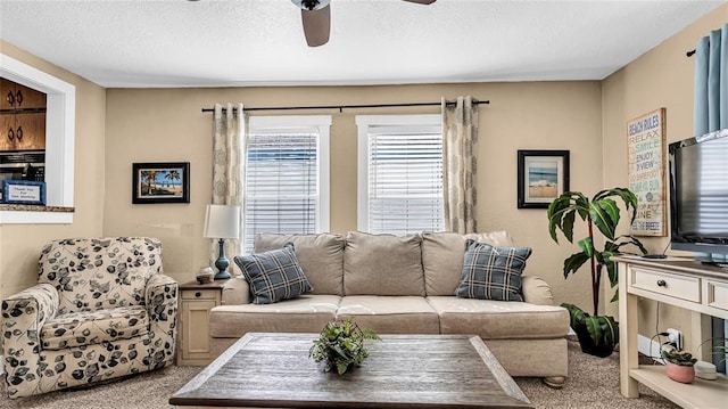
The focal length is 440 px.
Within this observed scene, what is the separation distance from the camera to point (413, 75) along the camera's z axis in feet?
13.3

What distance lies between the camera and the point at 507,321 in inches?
112

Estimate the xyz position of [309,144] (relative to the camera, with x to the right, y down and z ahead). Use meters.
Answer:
(-0.53, -0.60, 4.33)

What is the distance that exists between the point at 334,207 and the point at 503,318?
6.55ft

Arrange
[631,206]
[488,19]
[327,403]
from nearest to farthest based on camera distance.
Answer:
[327,403], [488,19], [631,206]

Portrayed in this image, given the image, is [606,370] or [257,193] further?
[257,193]

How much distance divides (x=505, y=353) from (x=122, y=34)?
3461 mm

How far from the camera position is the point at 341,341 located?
188 cm

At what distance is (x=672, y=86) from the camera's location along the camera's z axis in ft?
10.6

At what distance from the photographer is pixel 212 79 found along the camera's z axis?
4129 millimetres

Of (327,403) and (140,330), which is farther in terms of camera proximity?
(140,330)

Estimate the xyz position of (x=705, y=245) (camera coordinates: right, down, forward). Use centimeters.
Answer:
(179, 21, 229)

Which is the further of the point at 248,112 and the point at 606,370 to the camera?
the point at 248,112

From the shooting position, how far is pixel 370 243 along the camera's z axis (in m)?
3.67

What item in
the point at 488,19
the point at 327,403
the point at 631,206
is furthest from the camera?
the point at 631,206

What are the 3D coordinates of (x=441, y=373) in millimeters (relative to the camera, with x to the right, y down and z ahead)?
(326, 704, 1833)

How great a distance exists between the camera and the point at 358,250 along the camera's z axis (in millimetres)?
3652

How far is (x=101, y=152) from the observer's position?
4.32 meters

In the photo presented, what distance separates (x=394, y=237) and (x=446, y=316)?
100 centimetres

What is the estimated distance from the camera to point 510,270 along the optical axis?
3.22m

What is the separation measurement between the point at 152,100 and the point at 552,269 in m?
4.23

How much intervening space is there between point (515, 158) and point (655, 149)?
44.9 inches

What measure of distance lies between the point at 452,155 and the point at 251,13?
7.09 ft
